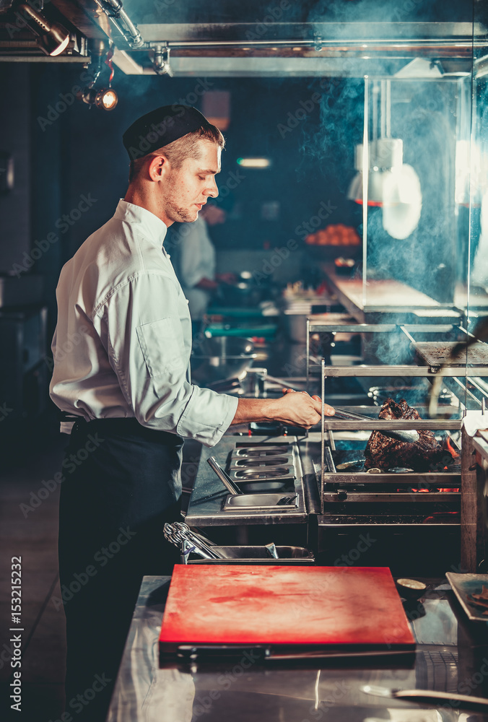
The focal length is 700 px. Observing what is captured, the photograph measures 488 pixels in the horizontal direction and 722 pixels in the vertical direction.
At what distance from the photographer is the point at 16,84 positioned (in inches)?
246

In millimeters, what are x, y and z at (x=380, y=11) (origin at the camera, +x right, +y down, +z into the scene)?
(544, -1388, 2789)

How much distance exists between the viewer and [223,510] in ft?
6.84

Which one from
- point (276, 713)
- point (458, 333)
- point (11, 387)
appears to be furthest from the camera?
point (11, 387)

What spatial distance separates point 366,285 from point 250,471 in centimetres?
209

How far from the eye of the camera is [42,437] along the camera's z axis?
18.9ft

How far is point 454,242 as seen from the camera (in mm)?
3707

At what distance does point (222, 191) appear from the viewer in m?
7.84

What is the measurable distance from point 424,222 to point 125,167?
424 centimetres

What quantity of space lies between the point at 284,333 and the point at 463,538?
14.6 feet

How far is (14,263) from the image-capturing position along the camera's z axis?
6457 mm

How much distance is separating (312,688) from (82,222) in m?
6.79

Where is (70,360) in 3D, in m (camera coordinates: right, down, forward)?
(-0.47, 0.00, 1.89)

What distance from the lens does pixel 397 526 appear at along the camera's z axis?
1956 millimetres

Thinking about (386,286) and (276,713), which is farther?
(386,286)

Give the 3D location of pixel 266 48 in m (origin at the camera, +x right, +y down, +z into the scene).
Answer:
(0.09, -1.22, 2.73)

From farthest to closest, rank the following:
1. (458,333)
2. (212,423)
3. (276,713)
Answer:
(458,333) > (212,423) > (276,713)

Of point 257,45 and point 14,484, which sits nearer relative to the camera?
point 257,45

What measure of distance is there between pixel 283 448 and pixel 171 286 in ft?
3.42

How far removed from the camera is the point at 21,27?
262 centimetres

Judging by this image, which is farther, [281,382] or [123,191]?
[123,191]

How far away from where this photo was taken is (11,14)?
2469mm

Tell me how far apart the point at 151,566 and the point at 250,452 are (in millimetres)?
757
